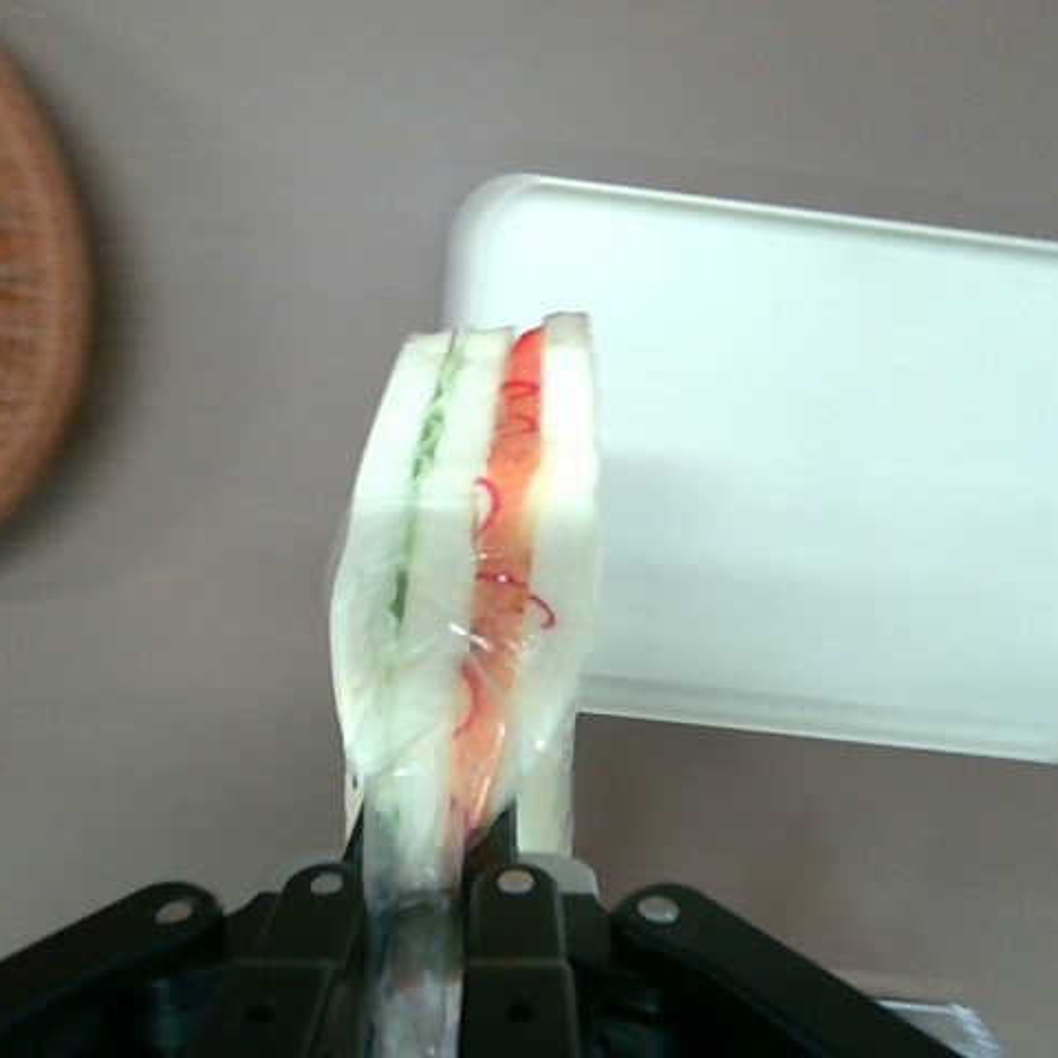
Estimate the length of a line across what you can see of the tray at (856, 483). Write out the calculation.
Actual size ≈ 26.9 cm
Opposite edges: (779, 732), (846, 216)
Size in the image = √((846 − 779)² + (732 − 216)²) = 520 px
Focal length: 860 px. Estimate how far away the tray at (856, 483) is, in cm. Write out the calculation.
Distance from the camera = focal length × actual size / size in the image = 860 × 26.9 / 520 = 44.5 cm
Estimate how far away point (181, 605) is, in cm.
45.7
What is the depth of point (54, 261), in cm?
36.2
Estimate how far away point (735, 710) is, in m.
0.467
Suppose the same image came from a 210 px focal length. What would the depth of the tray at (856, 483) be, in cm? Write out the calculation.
Distance from the camera = focal length × actual size / size in the image = 210 × 26.9 / 520 = 10.9 cm
